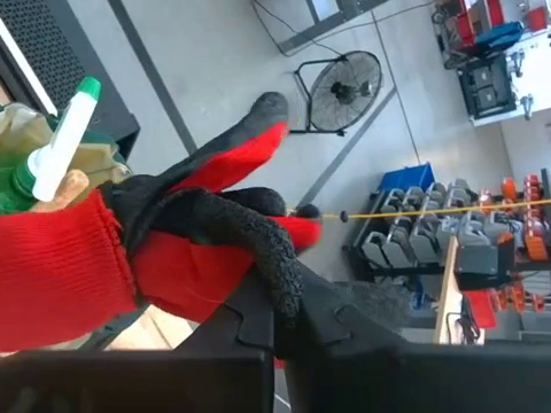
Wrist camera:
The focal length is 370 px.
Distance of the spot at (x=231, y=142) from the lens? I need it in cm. 14.3
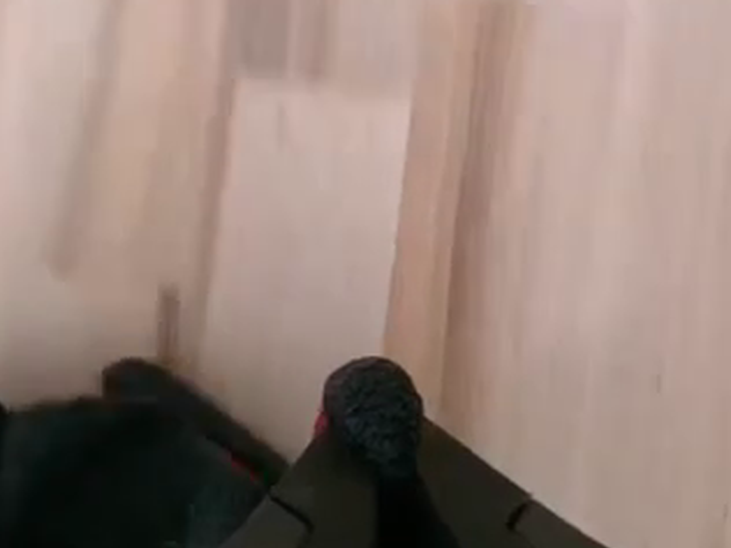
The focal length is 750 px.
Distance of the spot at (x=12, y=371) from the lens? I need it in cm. 17.6
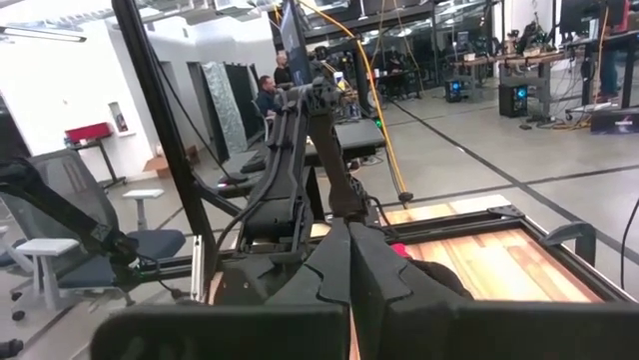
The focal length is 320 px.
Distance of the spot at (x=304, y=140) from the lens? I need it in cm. 44.7
